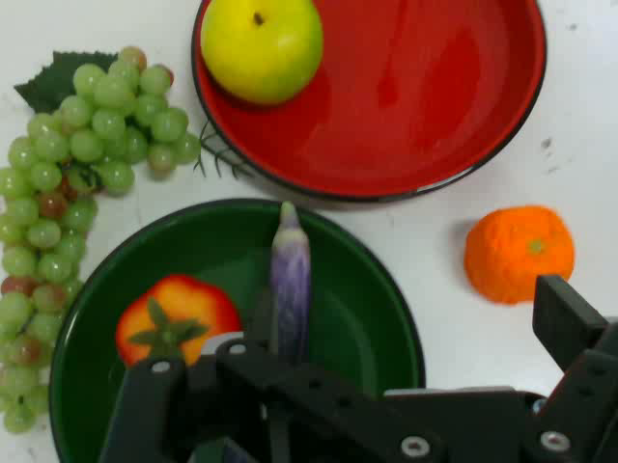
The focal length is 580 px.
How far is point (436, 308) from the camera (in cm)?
37.1
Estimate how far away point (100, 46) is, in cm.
44.1
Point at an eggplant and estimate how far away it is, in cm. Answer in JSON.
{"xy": [291, 280], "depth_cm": 34.1}
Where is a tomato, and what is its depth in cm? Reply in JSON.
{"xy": [175, 313], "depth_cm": 32.7}
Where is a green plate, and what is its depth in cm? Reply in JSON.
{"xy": [377, 319], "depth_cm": 36.2}
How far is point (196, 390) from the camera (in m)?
0.127
